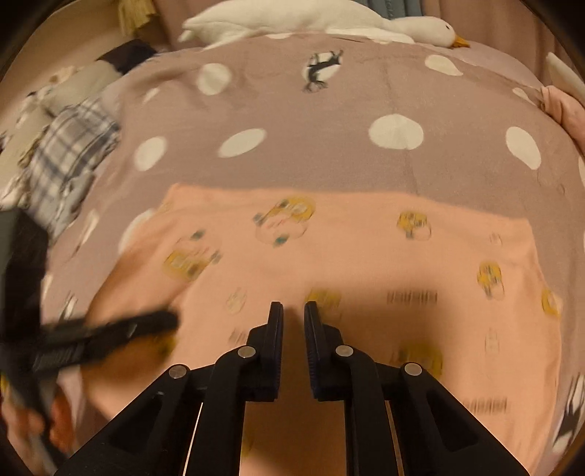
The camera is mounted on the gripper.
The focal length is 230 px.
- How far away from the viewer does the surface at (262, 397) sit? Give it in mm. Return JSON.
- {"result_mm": 66}
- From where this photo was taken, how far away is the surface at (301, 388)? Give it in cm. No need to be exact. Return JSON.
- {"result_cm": 11}
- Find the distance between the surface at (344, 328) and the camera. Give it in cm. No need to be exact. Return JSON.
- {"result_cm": 12}
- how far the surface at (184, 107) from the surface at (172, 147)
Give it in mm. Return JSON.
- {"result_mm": 87}
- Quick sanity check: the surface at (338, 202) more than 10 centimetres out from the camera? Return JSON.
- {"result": true}
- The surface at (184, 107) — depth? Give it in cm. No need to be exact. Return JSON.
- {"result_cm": 32}
